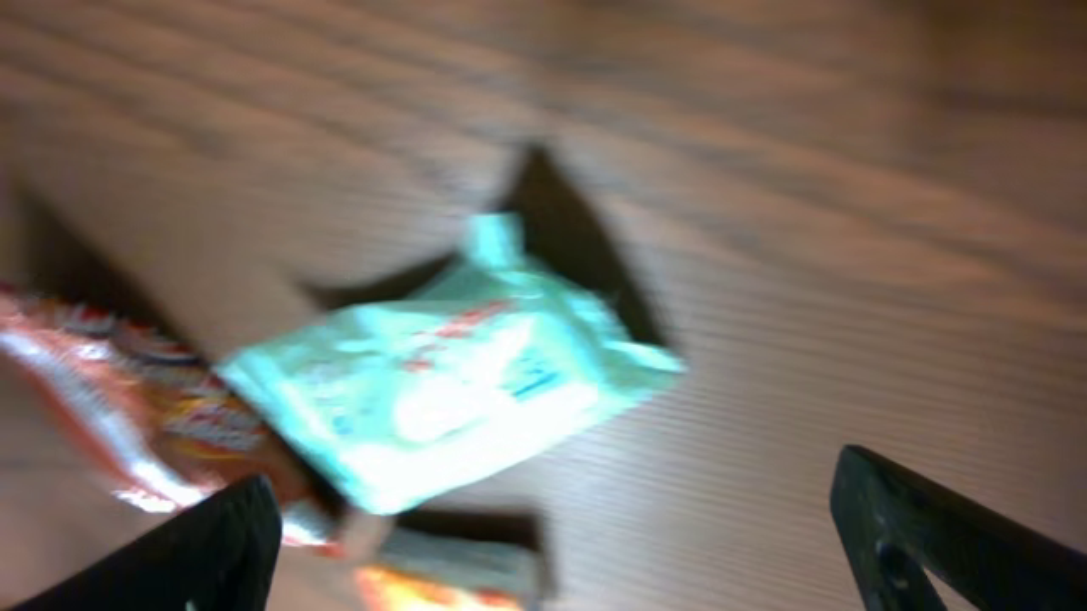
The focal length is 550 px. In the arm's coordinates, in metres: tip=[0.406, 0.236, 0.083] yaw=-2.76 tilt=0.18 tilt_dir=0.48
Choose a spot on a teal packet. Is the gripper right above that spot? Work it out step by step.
Teal packet: at (425, 389)
Where the gripper would land: (587, 309)
Error right in the image ≈ -0.046 m
Error up in the image ≈ -0.024 m
Image right, in the arm's axes = (cos(yaw), sin(yaw)) = (cos(-2.76), sin(-2.76)) = (-0.928, -0.372)
Image up, in the arm's axes = (-sin(yaw), cos(yaw)) = (0.372, -0.928)
Move = error right × image right + error up × image up = -0.046 × (-0.928, -0.372) + (-0.024) × (0.372, -0.928) = (0.034, 0.039) m
Goal = tip + move = (0.406, 0.236) + (0.034, 0.039) = (0.440, 0.275) m
Distance to move = √(0.034² + 0.039²) = 0.052 m
Lined up (within 0.02 m)? 0.052 ≥ 0.02, so no
